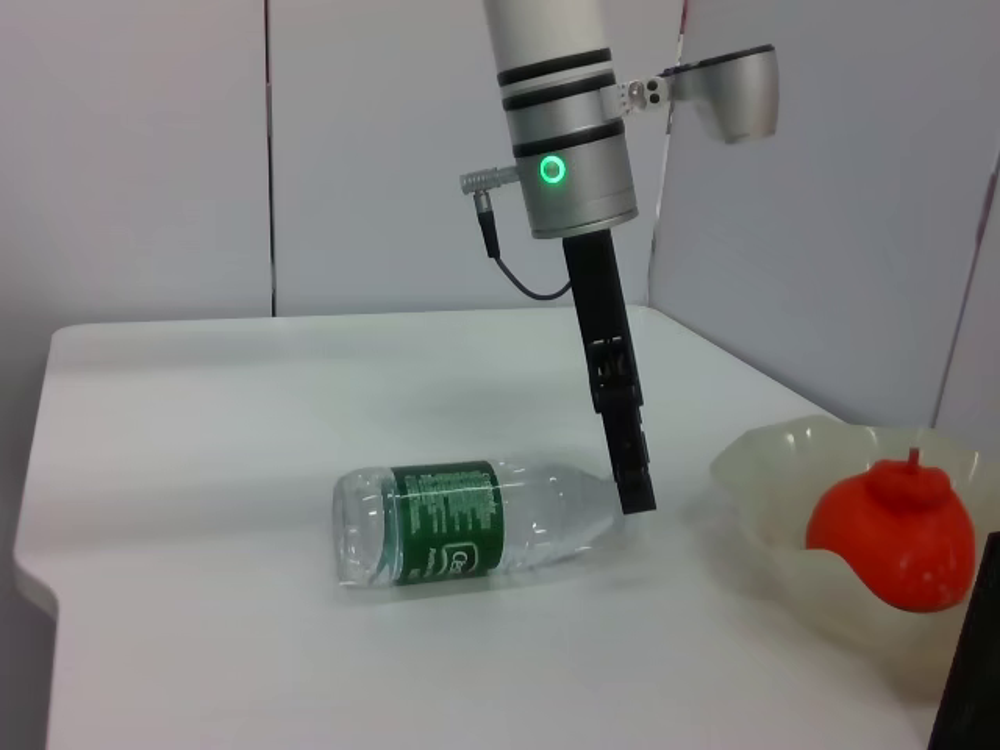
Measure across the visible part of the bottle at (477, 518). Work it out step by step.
True span ≈ 5.8 cm
Edges: (474, 463), (480, 574)
Apparent span = √((480 − 474)² + (574 − 463)²) = 111 px
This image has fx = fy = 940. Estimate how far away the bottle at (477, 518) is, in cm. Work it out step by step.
Distance from the camera = focal length × true span ÷ apparent span = 940 × 5.8 ÷ 111 = 49.1 cm
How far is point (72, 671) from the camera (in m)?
0.43
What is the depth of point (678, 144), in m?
0.98
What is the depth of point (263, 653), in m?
0.45
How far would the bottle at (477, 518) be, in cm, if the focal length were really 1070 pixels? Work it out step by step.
Distance from the camera = focal length × true span ÷ apparent span = 1070 × 5.8 ÷ 111 = 55.9 cm
